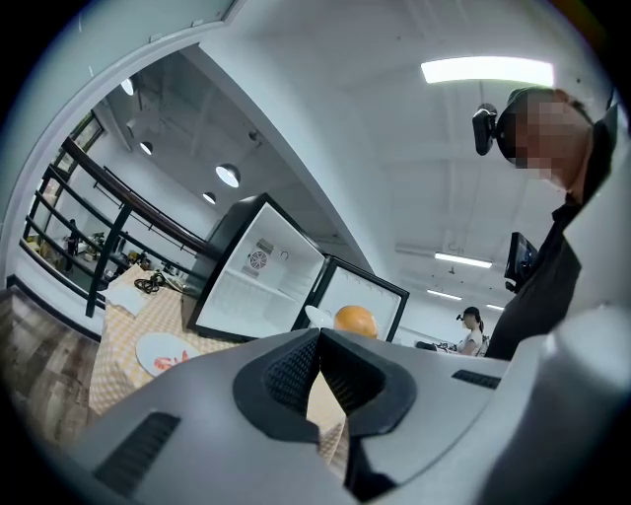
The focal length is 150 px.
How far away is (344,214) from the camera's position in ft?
6.693

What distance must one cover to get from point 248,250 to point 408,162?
287.8cm

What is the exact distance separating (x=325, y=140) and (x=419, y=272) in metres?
4.844

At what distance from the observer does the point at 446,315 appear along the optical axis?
4.174 meters

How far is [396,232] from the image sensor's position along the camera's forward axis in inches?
145.66

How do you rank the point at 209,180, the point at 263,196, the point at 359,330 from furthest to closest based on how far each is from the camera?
1. the point at 209,180
2. the point at 263,196
3. the point at 359,330

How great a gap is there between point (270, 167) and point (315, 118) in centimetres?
181.4

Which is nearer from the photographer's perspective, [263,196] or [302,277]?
[263,196]

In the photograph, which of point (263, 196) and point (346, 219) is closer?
point (263, 196)

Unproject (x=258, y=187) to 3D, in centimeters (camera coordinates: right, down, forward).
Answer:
(-156.3, -175.1, 362.8)

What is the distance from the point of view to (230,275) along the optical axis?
0.586 m

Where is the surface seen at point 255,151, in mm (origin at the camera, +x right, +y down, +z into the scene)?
(-1259, -2090, 2567)

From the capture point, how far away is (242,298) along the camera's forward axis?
0.641 metres

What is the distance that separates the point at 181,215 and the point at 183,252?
1191 millimetres

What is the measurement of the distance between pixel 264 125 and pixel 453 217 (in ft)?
11.897

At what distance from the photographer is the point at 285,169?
2.787 metres

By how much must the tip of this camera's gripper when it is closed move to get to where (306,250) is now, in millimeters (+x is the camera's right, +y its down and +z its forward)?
(-60, -69, 562)

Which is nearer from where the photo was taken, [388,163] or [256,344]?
[256,344]

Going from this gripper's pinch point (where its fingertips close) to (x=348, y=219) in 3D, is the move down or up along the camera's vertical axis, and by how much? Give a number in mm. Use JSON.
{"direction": "up", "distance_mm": 556}

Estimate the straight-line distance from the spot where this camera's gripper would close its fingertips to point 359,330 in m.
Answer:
0.131

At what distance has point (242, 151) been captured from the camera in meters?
2.635

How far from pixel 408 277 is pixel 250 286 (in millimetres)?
5766

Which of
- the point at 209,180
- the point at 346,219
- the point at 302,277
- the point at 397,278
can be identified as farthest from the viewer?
the point at 397,278

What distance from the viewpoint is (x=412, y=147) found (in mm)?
1868

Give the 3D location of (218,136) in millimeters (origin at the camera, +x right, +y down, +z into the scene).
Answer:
(-2120, -2506, 2344)

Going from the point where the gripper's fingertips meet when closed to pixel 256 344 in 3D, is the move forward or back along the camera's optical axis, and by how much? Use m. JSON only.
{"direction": "back", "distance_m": 0.033}

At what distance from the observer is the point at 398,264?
4.643 meters
